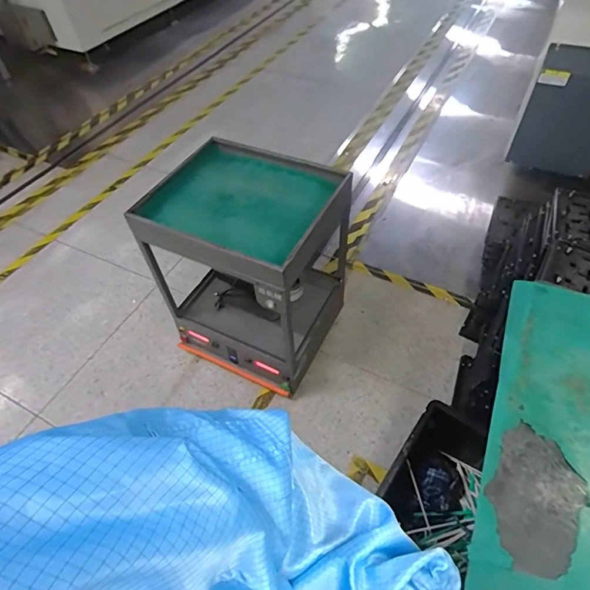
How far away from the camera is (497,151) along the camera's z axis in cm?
189.5

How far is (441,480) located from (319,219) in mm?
622

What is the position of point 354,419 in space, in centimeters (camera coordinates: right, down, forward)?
(17.5, 36.7, 119.9)

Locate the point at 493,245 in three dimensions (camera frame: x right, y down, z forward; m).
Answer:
(0.700, -0.173, 1.431)

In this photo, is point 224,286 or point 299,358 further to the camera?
point 224,286

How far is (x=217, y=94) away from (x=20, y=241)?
1.411 meters

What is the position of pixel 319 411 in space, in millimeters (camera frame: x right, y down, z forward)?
(75, 348, 1215)

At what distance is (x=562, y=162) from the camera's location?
152.9 centimetres

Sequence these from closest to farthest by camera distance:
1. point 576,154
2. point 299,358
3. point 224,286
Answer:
point 299,358
point 224,286
point 576,154

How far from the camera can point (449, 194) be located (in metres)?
1.828

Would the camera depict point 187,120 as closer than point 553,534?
No

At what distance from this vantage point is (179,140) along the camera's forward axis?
7.067ft

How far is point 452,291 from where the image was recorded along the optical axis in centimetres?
147.5

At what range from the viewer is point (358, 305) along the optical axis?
1.461 m

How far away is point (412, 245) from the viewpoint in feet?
5.281

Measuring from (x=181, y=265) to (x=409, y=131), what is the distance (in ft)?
4.534

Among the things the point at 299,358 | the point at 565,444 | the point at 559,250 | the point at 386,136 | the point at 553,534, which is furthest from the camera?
the point at 386,136

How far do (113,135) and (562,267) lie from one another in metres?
2.211

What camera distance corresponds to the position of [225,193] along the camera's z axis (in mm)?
1033

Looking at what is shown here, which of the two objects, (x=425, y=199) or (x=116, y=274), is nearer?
(x=116, y=274)

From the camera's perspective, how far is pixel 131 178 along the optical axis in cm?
197.0

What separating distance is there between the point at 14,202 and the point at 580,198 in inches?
87.32

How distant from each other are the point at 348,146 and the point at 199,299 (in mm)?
1262
